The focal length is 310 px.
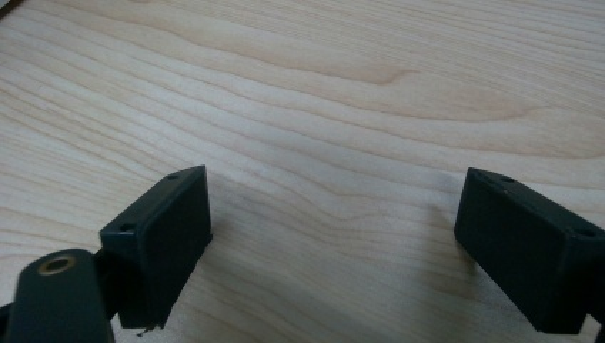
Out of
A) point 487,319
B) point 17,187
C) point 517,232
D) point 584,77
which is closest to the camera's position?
point 517,232

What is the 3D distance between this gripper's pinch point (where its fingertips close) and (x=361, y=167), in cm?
1.5

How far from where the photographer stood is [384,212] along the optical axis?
10.5 cm

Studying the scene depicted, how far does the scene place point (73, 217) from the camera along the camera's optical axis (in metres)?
0.10

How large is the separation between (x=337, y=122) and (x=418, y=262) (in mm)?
58

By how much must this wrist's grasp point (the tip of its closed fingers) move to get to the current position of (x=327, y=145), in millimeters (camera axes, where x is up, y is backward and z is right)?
(16, -5, 1)

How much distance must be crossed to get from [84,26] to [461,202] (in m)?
0.18

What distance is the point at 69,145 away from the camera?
118mm

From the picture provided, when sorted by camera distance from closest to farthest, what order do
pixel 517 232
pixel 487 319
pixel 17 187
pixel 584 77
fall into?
pixel 517 232 → pixel 487 319 → pixel 17 187 → pixel 584 77

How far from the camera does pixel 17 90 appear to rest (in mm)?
131

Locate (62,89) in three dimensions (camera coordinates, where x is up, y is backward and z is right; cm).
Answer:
(3.5, -13.1, -10.2)

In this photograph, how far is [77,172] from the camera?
113 mm

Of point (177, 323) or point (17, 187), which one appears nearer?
point (177, 323)

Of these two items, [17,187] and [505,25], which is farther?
[505,25]

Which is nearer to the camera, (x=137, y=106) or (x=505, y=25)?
(x=137, y=106)

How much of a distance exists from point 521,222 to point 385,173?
0.159 feet

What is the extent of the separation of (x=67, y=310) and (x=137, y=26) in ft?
0.48

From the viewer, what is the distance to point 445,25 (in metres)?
0.15

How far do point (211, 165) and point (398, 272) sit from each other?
0.241 ft

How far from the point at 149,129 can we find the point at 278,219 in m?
0.06

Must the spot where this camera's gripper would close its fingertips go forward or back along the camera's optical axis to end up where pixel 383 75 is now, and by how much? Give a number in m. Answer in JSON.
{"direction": "forward", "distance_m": 0.021}

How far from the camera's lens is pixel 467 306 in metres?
0.09

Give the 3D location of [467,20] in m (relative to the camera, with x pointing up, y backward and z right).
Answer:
(0.073, -0.149, 0.080)

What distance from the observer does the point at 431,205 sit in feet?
0.35

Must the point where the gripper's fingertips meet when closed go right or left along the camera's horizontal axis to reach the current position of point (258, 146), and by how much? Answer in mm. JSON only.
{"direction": "left", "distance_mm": 25}

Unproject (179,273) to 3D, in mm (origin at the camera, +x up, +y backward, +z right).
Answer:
(-24, -72, -29)

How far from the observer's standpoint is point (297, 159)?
0.11m
